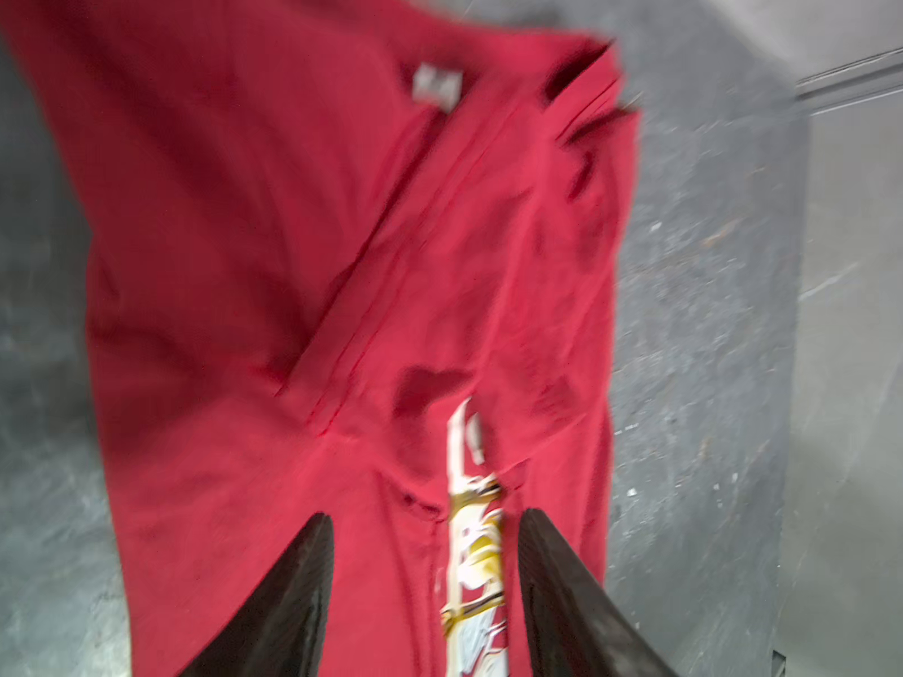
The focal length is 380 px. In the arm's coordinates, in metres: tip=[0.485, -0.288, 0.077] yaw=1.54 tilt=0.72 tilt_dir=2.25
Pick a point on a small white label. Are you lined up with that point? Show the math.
Small white label: at (437, 86)
Going straight down, the gripper lands at: (338, 467)
Offset right in the image ≈ 0.034 m
Offset up in the image ≈ 0.134 m
Image right, in the arm's axes = (cos(yaw), sin(yaw)) = (cos(1.54), sin(1.54)) = (0.031, 1.000)
Image up, in the arm's axes = (-sin(yaw), cos(yaw)) = (-1.000, 0.031)
Move = offset right · image right + offset up · image up = 0.034 · (0.031, 1.000) + 0.134 · (-1.000, 0.031) = (-0.133, 0.038) m
Goal = tip + move = (0.485, -0.288) + (-0.133, 0.038) = (0.352, -0.250) m
Distance to move = √((-0.133)² + 0.038²) = 0.138 m
Lined up (within 0.02 m)? 0.138 ≥ 0.02, so no
